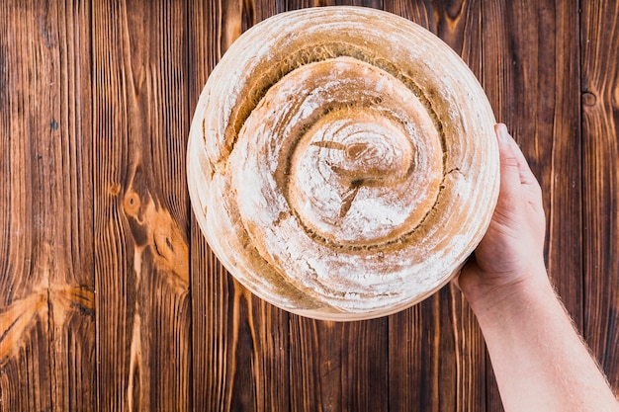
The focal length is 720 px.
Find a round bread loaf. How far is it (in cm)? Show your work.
Position in the image: (341, 161)
Opposite edges: (270, 19), (412, 303)
Size in pixels = √((412 - 270)² + (303 - 19)²) = 318 px
Actual size ≈ 24.5 cm
Depth = focal length × actual size / size in pixels = 720 × 24.5 / 318 = 55.5 cm
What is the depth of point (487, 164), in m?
0.570
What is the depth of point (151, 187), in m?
0.802
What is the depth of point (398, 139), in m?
0.541
